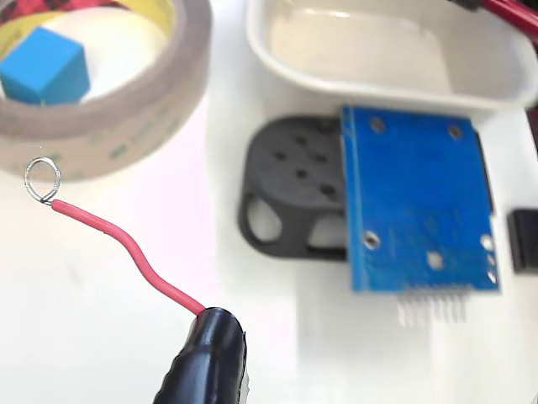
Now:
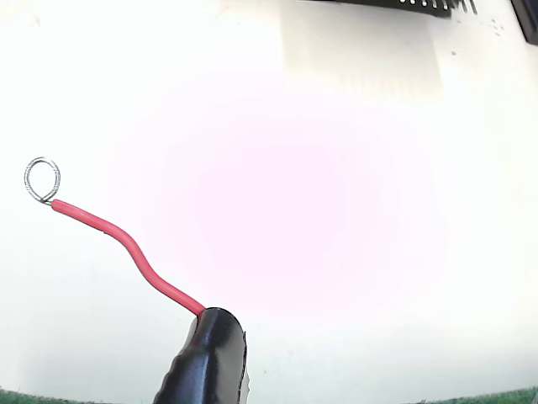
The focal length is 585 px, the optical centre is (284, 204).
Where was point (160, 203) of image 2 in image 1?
out of view
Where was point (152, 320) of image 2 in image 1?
out of view
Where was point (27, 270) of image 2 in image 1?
out of view
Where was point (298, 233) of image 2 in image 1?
out of view
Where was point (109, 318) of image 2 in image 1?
out of view
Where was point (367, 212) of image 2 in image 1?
out of view
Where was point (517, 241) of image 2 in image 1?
out of view
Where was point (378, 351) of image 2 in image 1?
out of view
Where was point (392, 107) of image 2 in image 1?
[397, 374]
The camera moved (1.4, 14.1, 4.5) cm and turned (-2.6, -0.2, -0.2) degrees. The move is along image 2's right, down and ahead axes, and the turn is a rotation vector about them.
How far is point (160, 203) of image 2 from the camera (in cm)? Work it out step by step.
Same point in image 1: out of view, so can't triangulate
Depth ≈ 25.8 cm
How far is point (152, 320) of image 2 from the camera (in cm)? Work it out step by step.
Same point in image 1: out of view, so can't triangulate
Depth ≈ 23.4 cm
